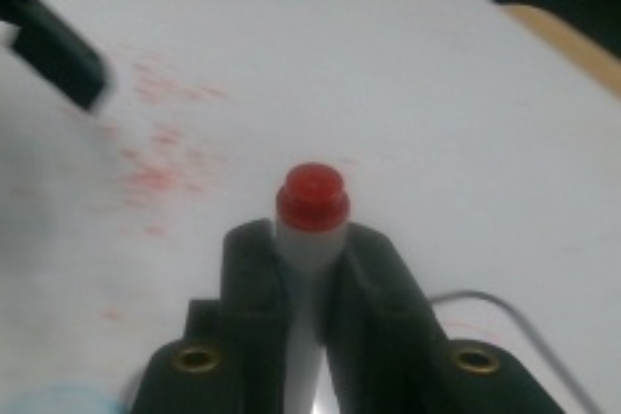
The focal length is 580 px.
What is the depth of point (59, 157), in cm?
25.8
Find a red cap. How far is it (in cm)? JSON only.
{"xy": [311, 195], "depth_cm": 8.8}
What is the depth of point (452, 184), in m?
0.29
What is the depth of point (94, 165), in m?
0.26
